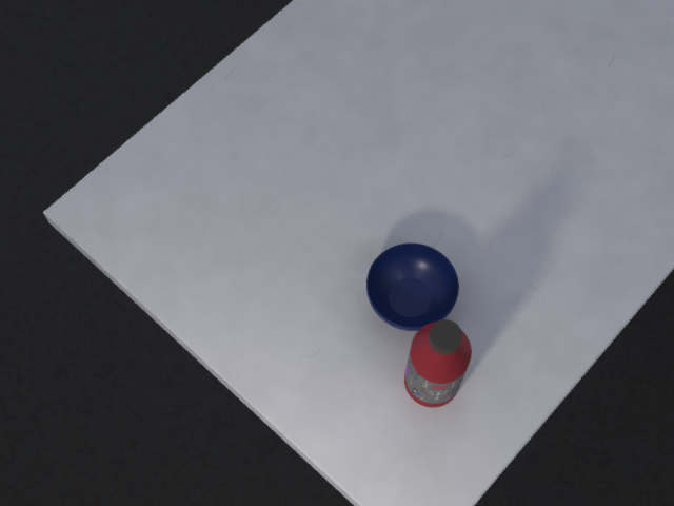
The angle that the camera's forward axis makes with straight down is 25°.
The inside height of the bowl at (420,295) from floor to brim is 3.5 cm.
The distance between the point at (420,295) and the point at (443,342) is 17.0 cm.
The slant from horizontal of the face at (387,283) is 31°.
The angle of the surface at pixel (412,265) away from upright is 51°.
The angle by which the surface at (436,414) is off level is 0°.
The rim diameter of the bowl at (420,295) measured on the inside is 9.5 cm.
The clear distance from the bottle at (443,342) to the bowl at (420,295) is 1.7 cm.
